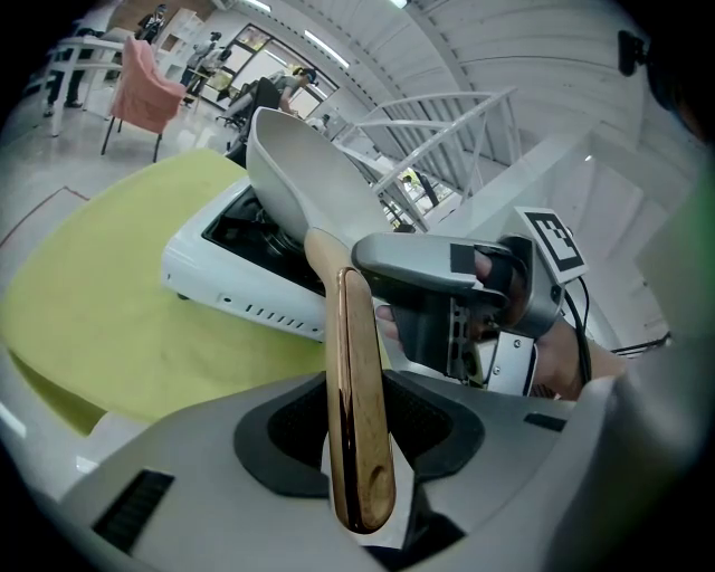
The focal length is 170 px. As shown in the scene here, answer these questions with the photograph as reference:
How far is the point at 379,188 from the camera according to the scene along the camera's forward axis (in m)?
0.779

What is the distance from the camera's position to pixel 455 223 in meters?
0.887

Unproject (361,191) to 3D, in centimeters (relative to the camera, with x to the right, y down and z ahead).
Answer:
(1.4, -21.8, 35.8)

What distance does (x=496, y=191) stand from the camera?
0.749 metres

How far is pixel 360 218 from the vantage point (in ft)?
1.187

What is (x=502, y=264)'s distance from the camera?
95 mm

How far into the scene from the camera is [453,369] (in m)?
0.127

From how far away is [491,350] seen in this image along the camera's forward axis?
8.9 cm

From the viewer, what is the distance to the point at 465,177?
0.899 m

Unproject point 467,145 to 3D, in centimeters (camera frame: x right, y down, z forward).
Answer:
(99.5, -124.9, 106.9)

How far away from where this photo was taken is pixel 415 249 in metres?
0.099

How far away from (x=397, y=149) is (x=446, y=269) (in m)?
2.044

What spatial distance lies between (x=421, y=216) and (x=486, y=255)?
3.337ft

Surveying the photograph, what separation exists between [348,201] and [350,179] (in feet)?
0.180

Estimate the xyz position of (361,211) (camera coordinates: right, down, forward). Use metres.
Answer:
(0.013, -0.169, 0.362)
